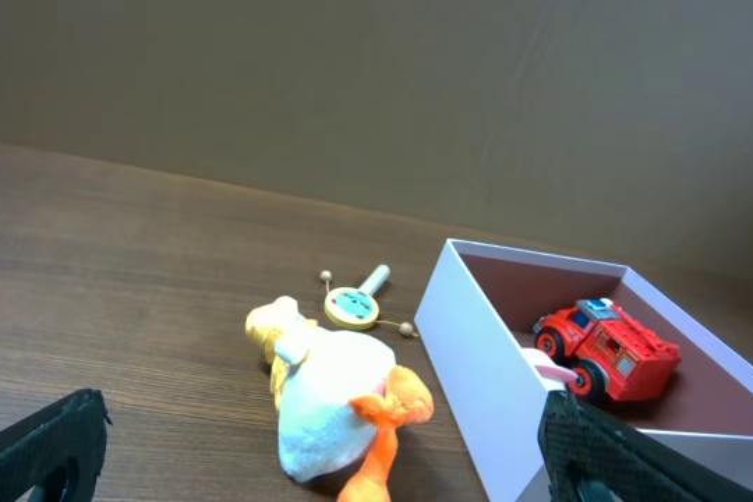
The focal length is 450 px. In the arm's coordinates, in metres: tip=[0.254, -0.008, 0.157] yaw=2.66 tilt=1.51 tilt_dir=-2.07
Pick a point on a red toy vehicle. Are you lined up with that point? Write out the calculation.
Red toy vehicle: pixel (624, 361)
Going straight down, the gripper lands: below the image
Offset right in the image ≈ 0.266 m
Offset up in the image ≈ 0.197 m
Image right, in the arm's axes = (cos(yaw), sin(yaw)) = (cos(2.66), sin(2.66)) = (-0.886, 0.463)
Image up, in the arm's axes = (-sin(yaw), cos(yaw)) = (-0.463, -0.886)
Move = offset right × image right + offset up × image up = 0.266 × (-0.886, 0.463) + 0.197 × (-0.463, -0.886) = (-0.327, -0.051) m
Target = tip + move = (0.254, -0.008) + (-0.327, -0.051) = (-0.073, -0.059) m
Distance to move = √((-0.327)² + (-0.051)²) = 0.331 m
Lined up (within 0.02 m)? 0.331 ≥ 0.02, so no
